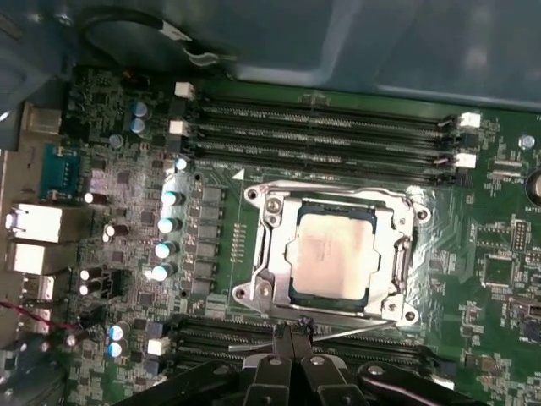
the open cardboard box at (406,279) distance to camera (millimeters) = not in view
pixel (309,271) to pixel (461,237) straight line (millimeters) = 87
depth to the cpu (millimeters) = 180
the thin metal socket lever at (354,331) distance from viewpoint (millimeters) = 184
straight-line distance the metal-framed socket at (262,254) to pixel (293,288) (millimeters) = 25
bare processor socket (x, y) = not found
